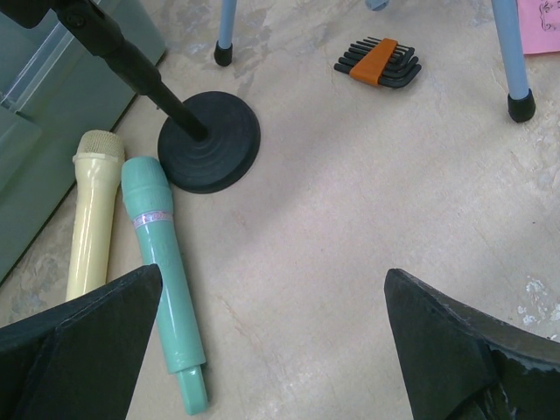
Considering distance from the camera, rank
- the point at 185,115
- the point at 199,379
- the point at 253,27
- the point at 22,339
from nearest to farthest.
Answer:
the point at 22,339
the point at 199,379
the point at 185,115
the point at 253,27

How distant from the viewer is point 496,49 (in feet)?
1.111

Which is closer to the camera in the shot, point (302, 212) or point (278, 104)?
point (302, 212)

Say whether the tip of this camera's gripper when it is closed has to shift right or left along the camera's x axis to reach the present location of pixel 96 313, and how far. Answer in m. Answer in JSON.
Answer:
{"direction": "left", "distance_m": 0.045}

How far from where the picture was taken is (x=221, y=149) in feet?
1.214

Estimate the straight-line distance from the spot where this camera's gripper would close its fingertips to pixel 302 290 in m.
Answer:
0.187

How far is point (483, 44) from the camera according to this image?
13.52 inches

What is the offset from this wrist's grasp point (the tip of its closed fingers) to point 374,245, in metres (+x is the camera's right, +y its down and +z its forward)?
(0.084, 0.005, 0.174)

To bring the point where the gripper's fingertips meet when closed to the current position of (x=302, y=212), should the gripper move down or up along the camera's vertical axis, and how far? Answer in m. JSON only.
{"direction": "up", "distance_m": 0.023}

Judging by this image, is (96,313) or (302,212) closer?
(96,313)

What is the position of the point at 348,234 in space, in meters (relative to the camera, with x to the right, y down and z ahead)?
(0.061, 0.021, 0.331)

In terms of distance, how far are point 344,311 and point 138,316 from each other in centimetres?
21.8

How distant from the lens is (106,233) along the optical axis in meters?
0.378

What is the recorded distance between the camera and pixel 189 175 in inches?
14.68

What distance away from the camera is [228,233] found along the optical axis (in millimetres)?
363

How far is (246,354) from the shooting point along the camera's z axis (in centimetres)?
32.6

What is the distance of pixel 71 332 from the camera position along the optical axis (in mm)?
88

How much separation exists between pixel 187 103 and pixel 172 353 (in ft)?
0.803

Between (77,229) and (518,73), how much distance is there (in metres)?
0.406

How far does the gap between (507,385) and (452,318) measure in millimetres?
26

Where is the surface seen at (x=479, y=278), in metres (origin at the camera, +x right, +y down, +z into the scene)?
(0.158, 0.054, 0.293)

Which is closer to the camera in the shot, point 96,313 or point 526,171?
point 96,313

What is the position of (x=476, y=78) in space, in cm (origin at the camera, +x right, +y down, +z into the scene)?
(17.9, -12.0, 33.7)

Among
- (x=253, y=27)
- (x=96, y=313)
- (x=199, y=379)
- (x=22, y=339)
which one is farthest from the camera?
(x=253, y=27)

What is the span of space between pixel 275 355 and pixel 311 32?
1.063ft

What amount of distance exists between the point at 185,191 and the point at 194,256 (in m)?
0.067

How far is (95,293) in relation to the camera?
0.111 meters
